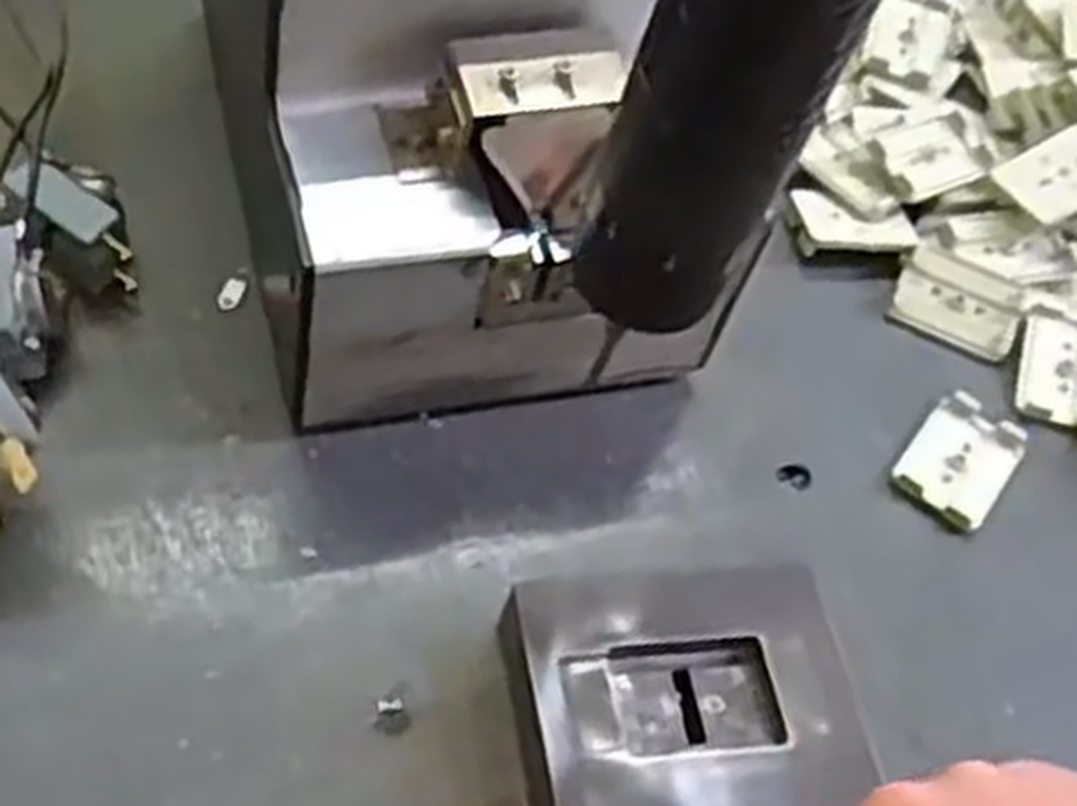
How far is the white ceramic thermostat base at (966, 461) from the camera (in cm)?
41.4
